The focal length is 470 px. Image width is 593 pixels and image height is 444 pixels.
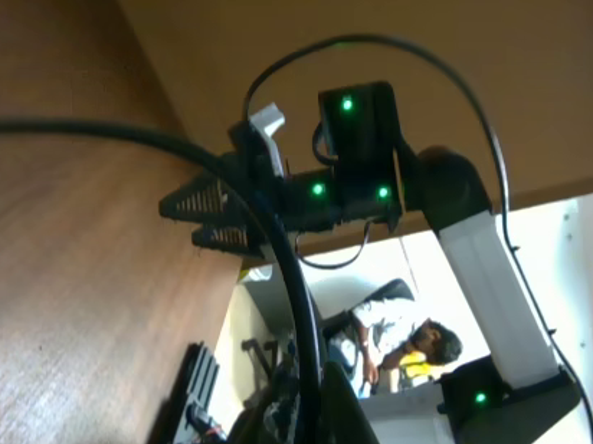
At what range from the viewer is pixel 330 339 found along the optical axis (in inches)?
106.43

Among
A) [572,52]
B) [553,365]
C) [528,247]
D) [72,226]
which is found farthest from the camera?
[528,247]

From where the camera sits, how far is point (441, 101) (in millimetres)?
830

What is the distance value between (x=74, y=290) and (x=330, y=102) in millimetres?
357

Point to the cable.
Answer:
(288, 270)

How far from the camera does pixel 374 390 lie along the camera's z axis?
2712mm

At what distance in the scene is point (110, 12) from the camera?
0.782 m

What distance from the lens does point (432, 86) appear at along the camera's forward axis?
82.0 centimetres

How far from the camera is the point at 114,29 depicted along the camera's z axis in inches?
30.71

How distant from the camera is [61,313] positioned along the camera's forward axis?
51.0 centimetres

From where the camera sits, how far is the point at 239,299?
9.807 ft

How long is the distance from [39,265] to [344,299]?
2694mm

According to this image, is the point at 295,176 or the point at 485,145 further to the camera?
the point at 485,145

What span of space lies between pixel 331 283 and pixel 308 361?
9.819 feet

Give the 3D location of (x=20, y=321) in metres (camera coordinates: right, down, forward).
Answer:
(-0.265, 0.096, 0.461)

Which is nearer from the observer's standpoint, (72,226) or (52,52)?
(72,226)

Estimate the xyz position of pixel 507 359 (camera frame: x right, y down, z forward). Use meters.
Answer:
(0.204, 0.133, 0.441)

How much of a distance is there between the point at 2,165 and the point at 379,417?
47.0 centimetres
